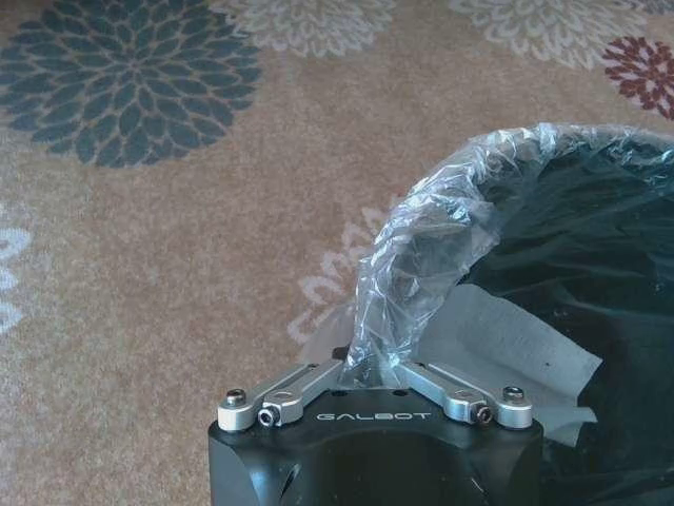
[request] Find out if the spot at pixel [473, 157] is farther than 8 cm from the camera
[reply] Yes
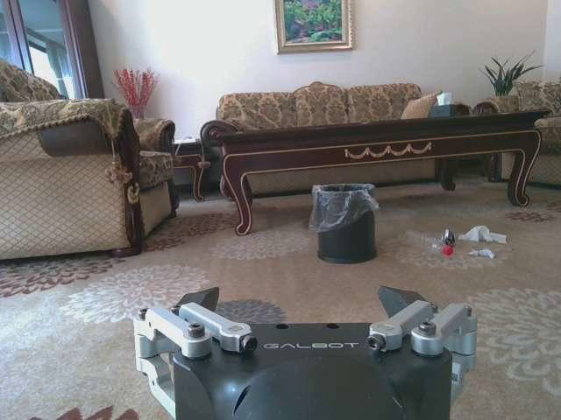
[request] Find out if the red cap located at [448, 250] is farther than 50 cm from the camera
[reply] Yes
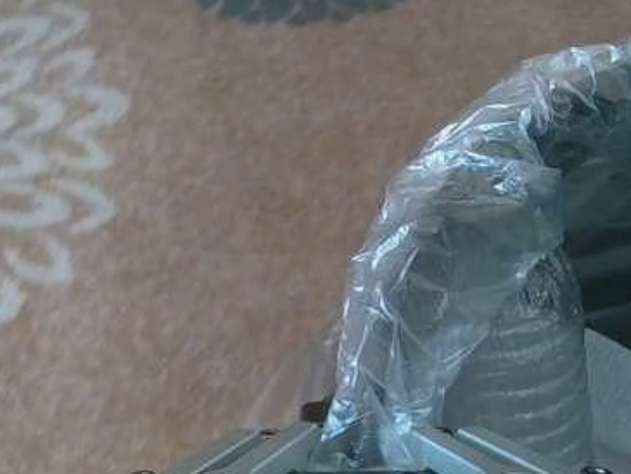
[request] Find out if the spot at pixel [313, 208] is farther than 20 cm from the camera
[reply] Yes
